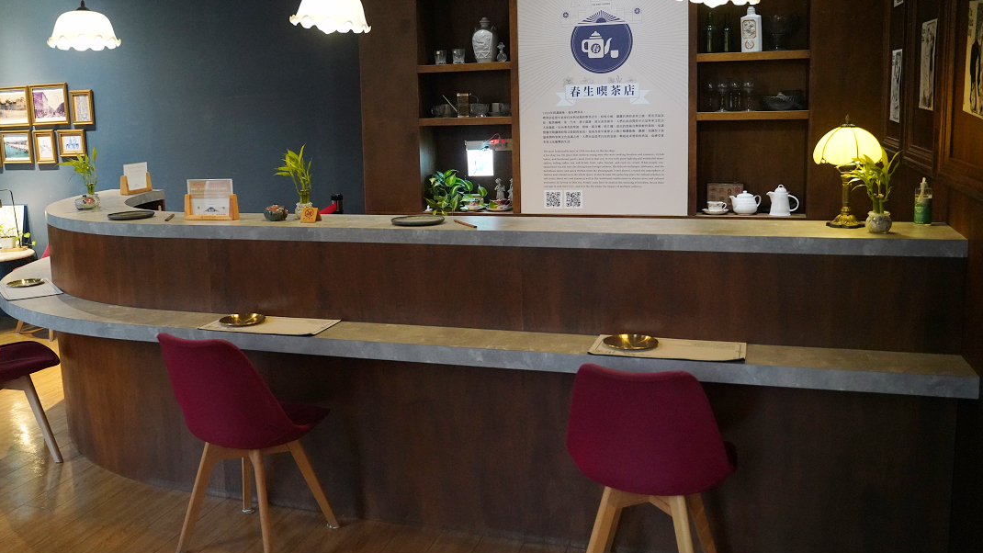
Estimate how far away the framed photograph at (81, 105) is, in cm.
622.4
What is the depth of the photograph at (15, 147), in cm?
647.6
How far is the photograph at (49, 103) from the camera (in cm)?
631.7
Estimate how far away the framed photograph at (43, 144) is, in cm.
638.5
